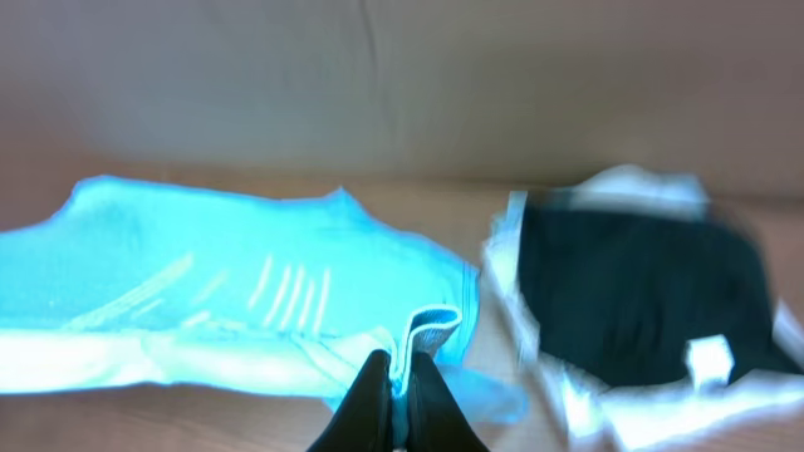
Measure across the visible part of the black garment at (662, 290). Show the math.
True size: about 15.2 cm
Endpoints: (655, 383), (668, 220)
Size in the image = sqrt((668 - 655)^2 + (383 - 220)^2) = 164 px
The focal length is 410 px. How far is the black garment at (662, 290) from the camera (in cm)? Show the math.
Distance = focal length * true size / size in the image = 410 * 15.2 / 164 = 38.0 cm
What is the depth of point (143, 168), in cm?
71.3
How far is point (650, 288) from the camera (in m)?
0.359
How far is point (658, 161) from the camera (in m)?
0.478
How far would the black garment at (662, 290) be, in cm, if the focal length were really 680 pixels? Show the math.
Distance = focal length * true size / size in the image = 680 * 15.2 / 164 = 63.0 cm
